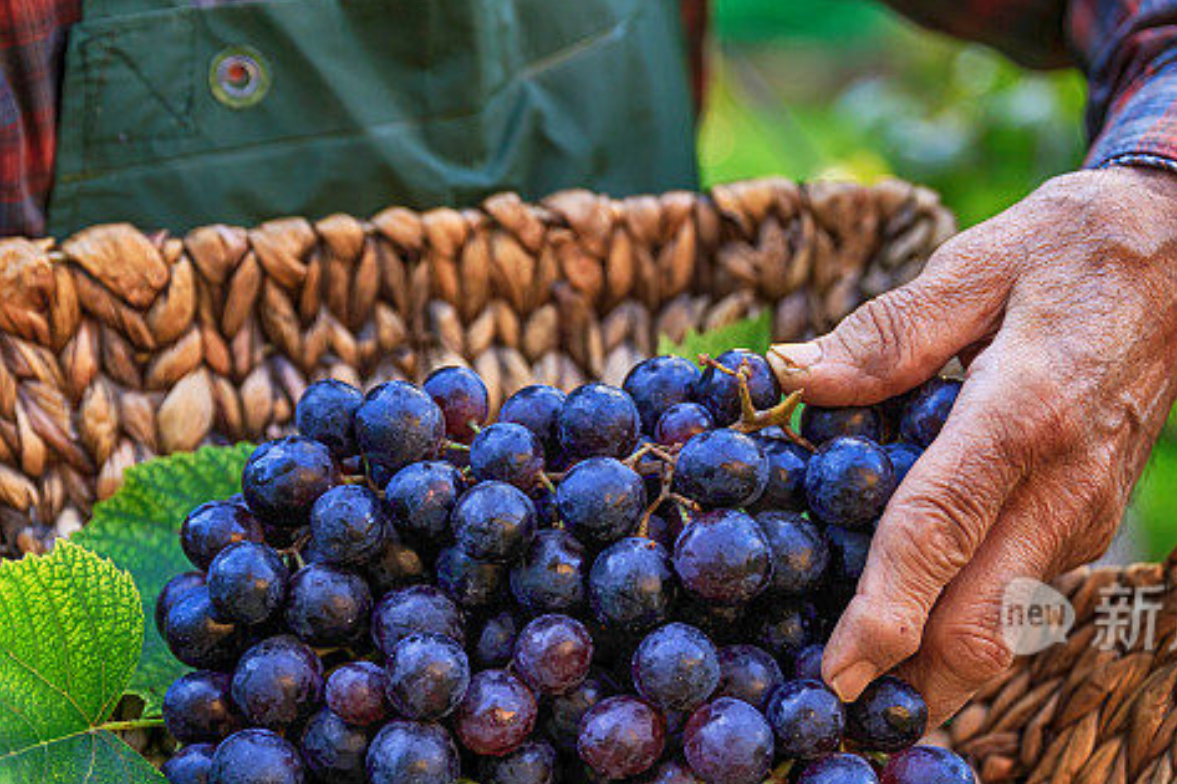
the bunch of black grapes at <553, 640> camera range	59.9 cm
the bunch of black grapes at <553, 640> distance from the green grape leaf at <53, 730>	12.5 cm
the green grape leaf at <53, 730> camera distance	59.7 cm
